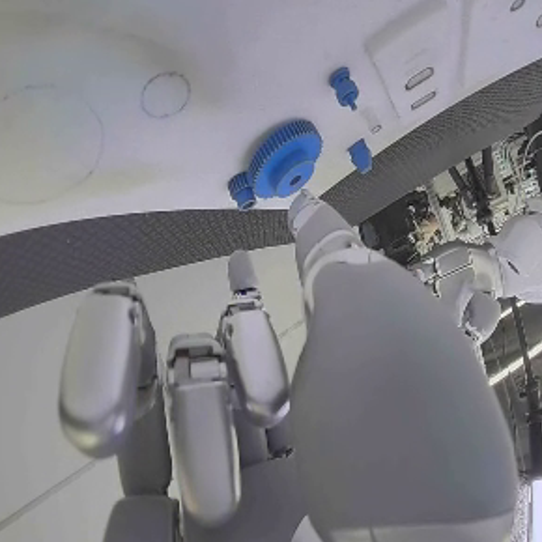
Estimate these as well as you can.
I want to know how far the surface at 393,111 is from the surface at 288,34.
About 14.4 cm.
distance from camera to the surface at 313,114?
About 17.4 cm.
The surface at 148,191 farther than the surface at 329,73 by?
About 2.9 cm.
